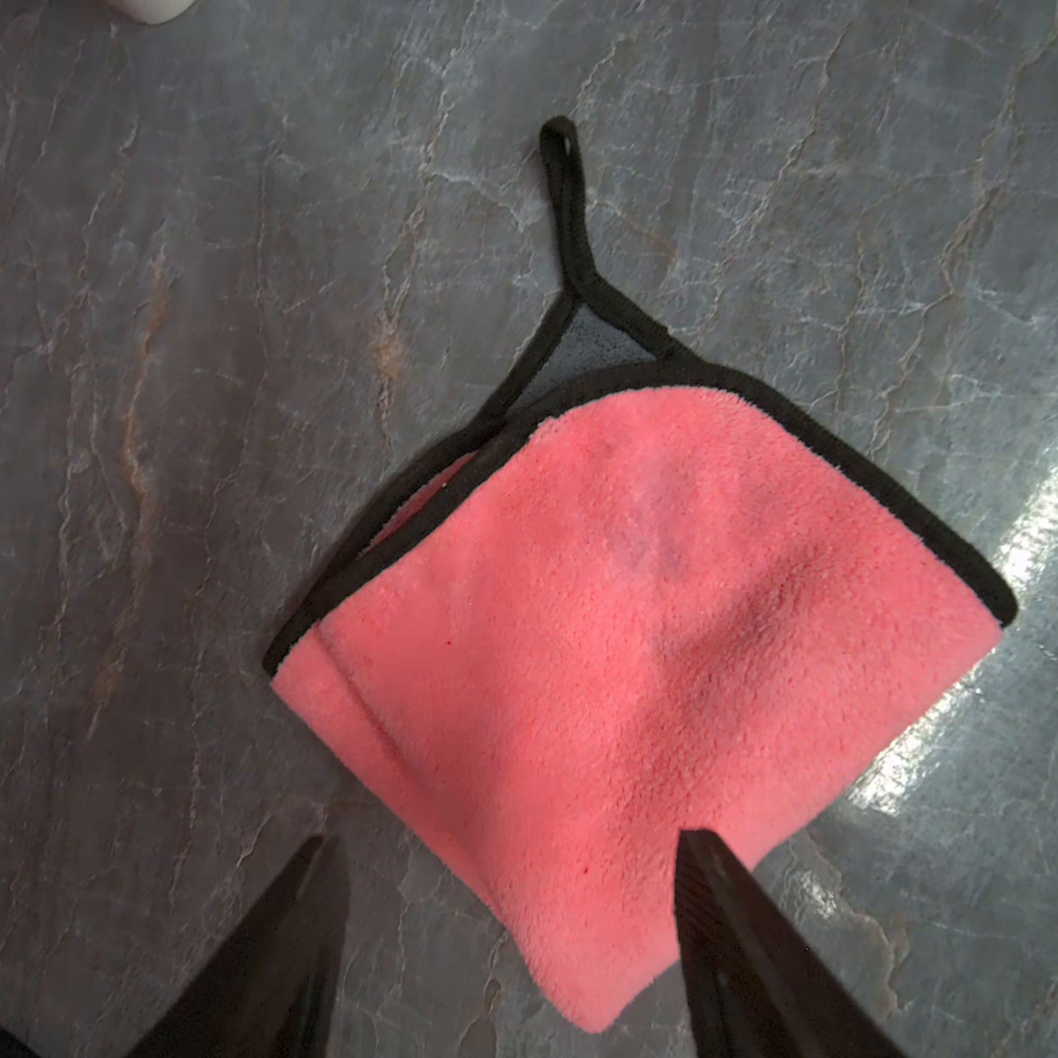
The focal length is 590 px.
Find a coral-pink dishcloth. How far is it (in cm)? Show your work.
Pixel: (634, 659)
Edge pixels: (433, 851), (833, 467)
Size in pixels = √((833 − 433)² + (851 − 467)²) = 554 px
Real size ≈ 16.2 cm
Depth = focal length × real size / size in pixels = 590 × 16.2 / 554 = 17.3 cm
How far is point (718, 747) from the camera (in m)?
0.162
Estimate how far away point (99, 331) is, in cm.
24.0
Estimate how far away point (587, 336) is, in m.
0.195
